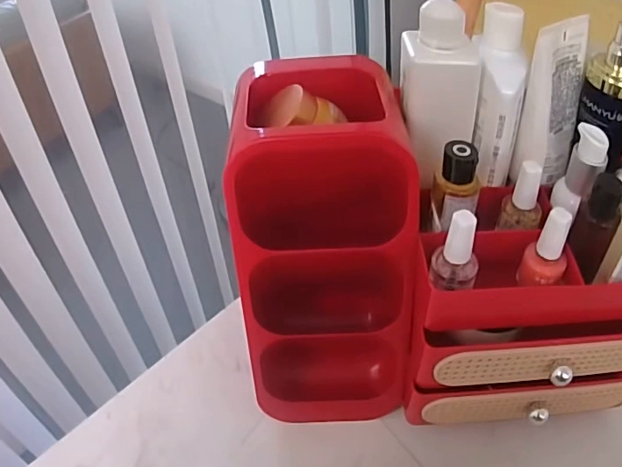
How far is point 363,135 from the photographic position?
329mm

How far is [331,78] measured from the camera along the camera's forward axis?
38.1 cm

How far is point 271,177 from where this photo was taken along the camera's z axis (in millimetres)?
343

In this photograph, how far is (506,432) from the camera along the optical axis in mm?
439

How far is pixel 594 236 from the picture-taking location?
338 mm

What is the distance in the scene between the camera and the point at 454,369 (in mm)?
363

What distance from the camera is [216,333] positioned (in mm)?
515

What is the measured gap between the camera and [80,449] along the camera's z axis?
0.432 meters
